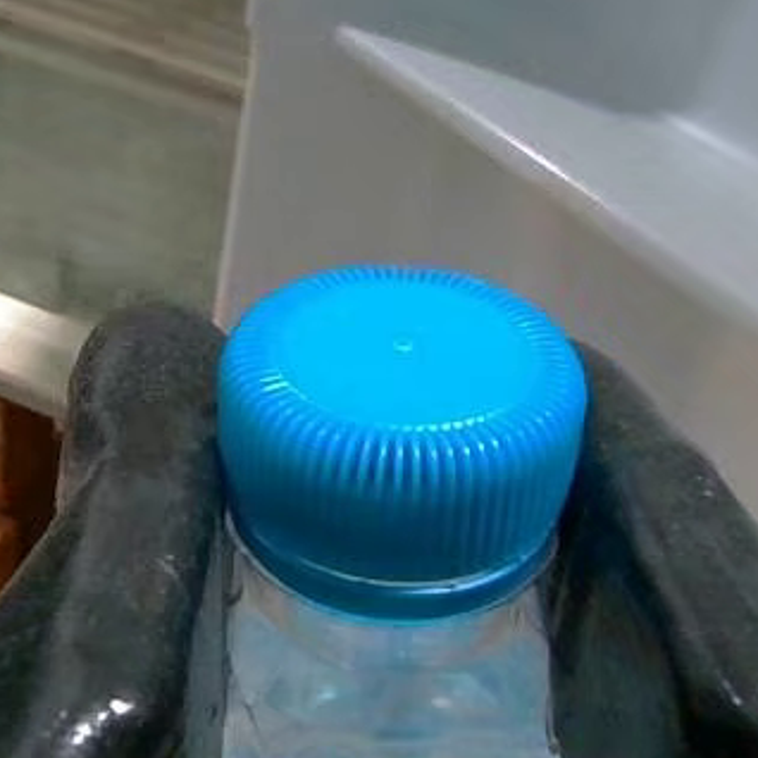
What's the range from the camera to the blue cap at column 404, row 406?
0.068 m
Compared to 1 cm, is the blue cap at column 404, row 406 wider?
yep
